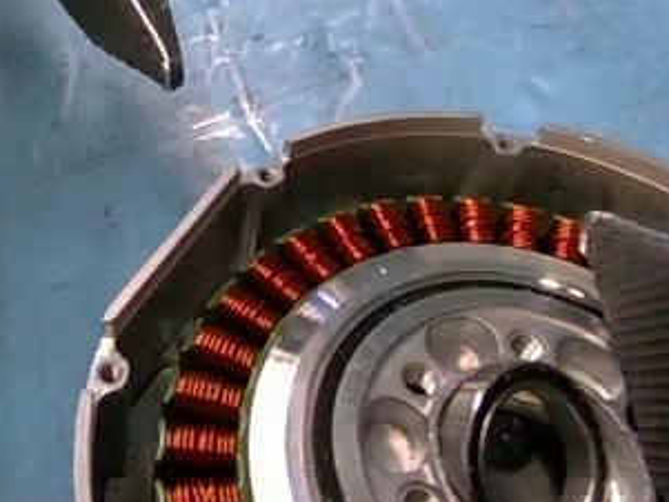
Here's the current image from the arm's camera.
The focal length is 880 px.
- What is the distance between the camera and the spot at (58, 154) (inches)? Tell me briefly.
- The camera sees the spot at (58, 154) at a depth of 7.5 inches.
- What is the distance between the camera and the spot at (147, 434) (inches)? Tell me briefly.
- The camera sees the spot at (147, 434) at a depth of 4.5 inches.
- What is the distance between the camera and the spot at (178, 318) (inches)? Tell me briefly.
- The camera sees the spot at (178, 318) at a depth of 4.9 inches.
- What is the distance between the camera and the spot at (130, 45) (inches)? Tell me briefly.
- The camera sees the spot at (130, 45) at a depth of 5.8 inches.
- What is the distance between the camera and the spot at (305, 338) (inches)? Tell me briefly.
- The camera sees the spot at (305, 338) at a depth of 4.2 inches.
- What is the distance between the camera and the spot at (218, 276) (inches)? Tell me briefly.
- The camera sees the spot at (218, 276) at a depth of 5.0 inches.
